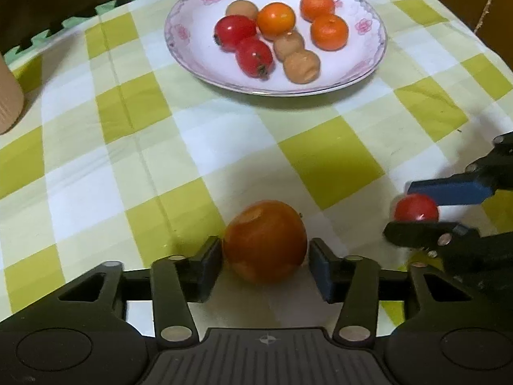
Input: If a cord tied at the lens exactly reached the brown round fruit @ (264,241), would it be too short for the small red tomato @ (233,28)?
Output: Yes
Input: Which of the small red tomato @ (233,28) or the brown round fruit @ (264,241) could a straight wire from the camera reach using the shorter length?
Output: The brown round fruit
